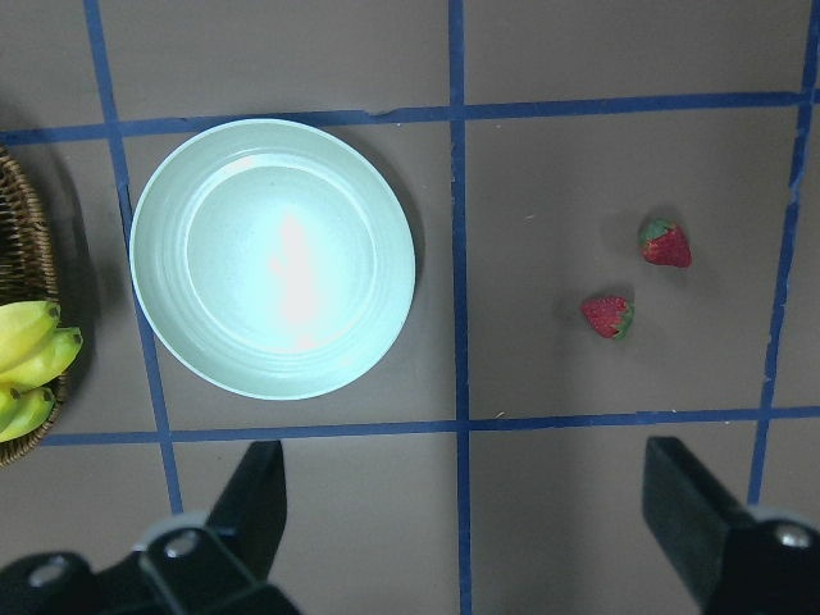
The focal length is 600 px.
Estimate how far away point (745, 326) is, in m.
0.454
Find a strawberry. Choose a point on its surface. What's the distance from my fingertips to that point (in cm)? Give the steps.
Where the fingertips would meet: pixel (463, 451), depth ≈ 15.9 cm
Strawberry: pixel (664, 246), depth ≈ 40.8 cm
Forward = object depth − fingertip depth = 40.8 − 15.9 = 24.9 cm
Right of the fingertips ≈ 15.5 cm
Down from the fingertips ≈ -7.9 cm
Distance = √(forward² + right² + down²) = √(24.9² + 15.5² + (-7.9)²) = 30.4 cm
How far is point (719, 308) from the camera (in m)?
0.450
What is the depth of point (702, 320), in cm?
45.3
